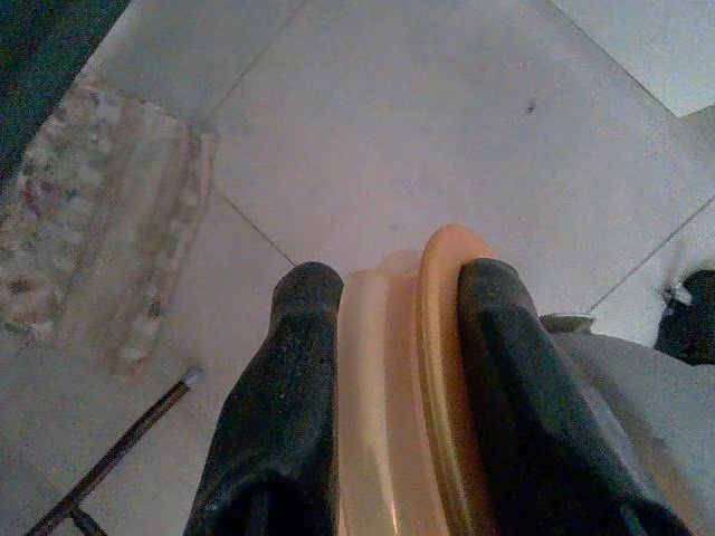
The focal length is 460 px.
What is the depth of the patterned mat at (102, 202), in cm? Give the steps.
Physical span ≈ 38.8 cm
Opposite edges: (51, 346), (140, 99)
Span in the image = √((140 − 51)² + (346 − 99)²) = 263 px
Distance = focal length × physical span ÷ span in the image = 460 × 38.8 ÷ 263 = 67.9 cm
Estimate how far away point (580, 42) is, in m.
0.572
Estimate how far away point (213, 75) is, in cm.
63.2
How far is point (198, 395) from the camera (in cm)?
68.2
